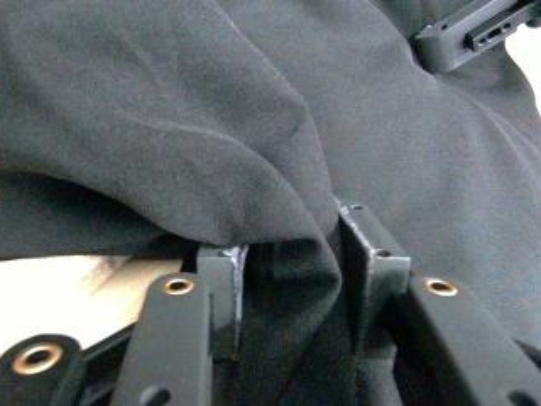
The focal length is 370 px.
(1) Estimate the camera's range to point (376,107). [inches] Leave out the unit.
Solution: 5.6
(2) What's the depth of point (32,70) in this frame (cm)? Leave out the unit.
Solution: 7.7
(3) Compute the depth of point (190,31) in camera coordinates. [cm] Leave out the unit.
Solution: 8.7
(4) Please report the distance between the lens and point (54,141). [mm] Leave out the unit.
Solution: 76
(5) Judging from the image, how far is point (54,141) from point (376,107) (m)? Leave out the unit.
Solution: 0.110
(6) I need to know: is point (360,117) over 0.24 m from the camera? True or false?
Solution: false
